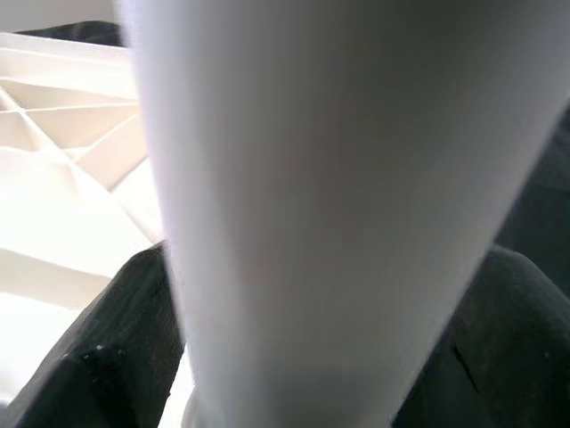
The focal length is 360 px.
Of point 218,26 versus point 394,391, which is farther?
point 394,391

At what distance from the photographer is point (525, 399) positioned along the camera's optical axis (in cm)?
6.2

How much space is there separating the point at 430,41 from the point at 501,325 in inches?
2.05

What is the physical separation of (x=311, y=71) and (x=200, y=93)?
0.64 inches

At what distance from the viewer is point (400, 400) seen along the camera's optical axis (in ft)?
0.224

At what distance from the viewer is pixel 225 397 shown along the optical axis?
6.9cm

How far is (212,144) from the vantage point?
5.1cm

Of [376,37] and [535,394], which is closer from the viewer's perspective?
[376,37]

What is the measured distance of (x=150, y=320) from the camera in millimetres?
63

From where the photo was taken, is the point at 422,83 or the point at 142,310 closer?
the point at 422,83

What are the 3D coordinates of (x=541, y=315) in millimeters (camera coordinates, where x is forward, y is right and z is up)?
(60, 43, -18)

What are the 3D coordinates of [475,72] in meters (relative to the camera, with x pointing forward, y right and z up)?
(0.042, 0.022, 0.016)

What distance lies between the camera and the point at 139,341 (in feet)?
0.199

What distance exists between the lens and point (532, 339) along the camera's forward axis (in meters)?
0.060

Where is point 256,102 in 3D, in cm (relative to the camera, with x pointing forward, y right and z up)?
(4.6, -0.4, 1.3)

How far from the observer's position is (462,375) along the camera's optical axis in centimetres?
6.9

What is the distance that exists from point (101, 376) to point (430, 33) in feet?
0.217

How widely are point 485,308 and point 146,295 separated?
62 mm

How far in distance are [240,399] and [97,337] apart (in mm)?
28

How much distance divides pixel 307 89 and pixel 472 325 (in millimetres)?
55

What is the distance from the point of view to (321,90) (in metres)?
0.043
